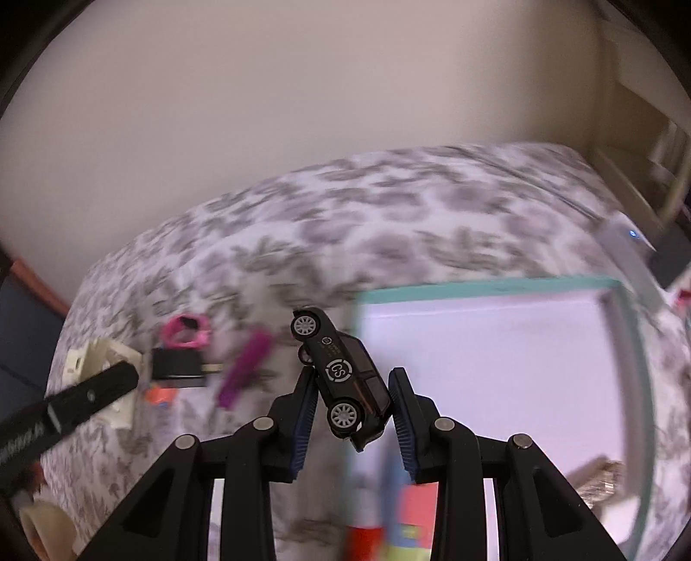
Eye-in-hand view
The z-distance from the camera to the spot at pixel (553, 414) is 13.3 cm.
The distance from the spot at pixel (534, 229) to the spot at pixel (291, 430) is 27.1 cm.
The camera sees the spot at pixel (326, 256) at a depth of 25.5 cm.
Of the two, the spot at pixel (416, 467) and the spot at pixel (534, 229), the farther is the spot at pixel (534, 229).
In the comparison between the spot at pixel (394, 232) and the spot at pixel (410, 174), the closer to the camera is the spot at pixel (394, 232).
